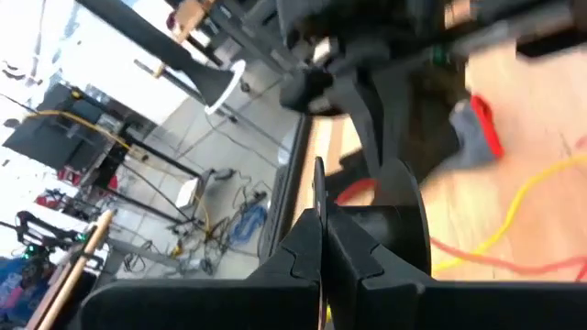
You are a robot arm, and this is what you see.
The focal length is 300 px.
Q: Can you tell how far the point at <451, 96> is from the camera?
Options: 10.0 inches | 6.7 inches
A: 6.7 inches
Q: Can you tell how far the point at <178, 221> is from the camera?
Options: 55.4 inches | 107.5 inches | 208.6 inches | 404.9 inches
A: 107.5 inches
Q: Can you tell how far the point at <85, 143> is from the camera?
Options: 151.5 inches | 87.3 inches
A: 87.3 inches
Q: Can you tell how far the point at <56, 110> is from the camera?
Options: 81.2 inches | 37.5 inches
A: 81.2 inches
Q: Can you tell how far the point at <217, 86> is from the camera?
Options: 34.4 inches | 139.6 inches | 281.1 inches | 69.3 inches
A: 69.3 inches
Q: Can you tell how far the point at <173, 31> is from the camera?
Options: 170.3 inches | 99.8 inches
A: 99.8 inches
